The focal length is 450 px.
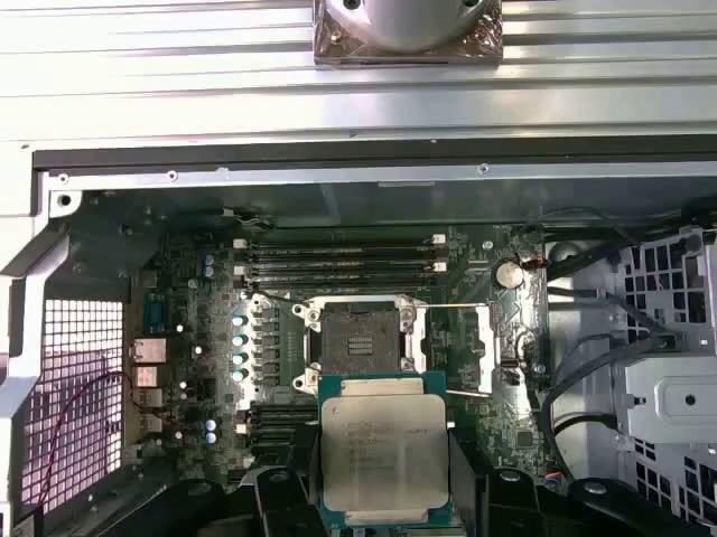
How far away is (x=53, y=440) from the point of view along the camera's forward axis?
0.23 metres

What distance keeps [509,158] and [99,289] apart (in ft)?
0.82

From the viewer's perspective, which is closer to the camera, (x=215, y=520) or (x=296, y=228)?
(x=215, y=520)

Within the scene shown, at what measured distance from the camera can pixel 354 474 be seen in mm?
150

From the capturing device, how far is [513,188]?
245 millimetres

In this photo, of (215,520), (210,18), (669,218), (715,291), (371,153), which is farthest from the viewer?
(669,218)

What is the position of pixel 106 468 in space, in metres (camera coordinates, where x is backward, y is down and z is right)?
(-0.280, 0.124, -0.158)

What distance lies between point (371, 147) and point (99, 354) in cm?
21.4

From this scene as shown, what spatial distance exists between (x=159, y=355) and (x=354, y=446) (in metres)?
0.21

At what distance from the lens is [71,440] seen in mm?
247

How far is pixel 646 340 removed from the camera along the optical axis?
264 mm

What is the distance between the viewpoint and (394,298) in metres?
0.34

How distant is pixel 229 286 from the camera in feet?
1.12

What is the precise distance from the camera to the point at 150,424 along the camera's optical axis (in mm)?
319

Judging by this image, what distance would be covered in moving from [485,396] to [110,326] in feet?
0.88

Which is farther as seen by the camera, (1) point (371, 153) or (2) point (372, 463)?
(1) point (371, 153)

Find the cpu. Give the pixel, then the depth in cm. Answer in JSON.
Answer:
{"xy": [384, 453], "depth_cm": 15.1}

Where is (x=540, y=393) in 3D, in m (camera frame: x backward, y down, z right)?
(-0.330, 0.089, 0.138)
